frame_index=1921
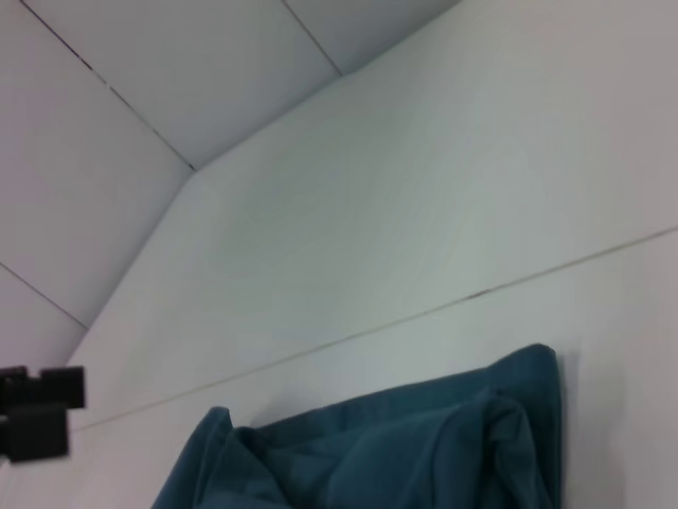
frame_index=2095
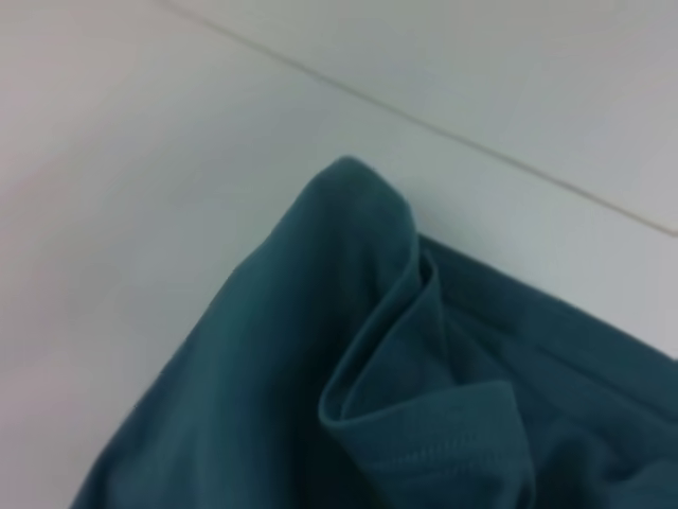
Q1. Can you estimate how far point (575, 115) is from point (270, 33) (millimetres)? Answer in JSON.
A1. {"value_mm": 186}

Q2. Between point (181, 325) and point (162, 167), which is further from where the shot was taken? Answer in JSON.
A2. {"value": "point (162, 167)"}

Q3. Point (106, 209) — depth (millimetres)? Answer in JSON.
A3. {"value_mm": 323}

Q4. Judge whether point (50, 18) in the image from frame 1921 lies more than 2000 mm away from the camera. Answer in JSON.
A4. {"value": false}

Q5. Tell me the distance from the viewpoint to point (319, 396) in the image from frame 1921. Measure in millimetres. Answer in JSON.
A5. {"value_mm": 458}

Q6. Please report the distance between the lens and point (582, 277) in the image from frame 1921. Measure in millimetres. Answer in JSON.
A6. {"value_mm": 369}

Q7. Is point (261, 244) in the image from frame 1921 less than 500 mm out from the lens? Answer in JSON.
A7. {"value": false}

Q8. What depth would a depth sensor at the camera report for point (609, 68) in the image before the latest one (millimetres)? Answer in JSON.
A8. {"value_mm": 504}

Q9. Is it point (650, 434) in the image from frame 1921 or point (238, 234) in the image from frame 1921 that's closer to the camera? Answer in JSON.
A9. {"value": "point (650, 434) in the image from frame 1921"}

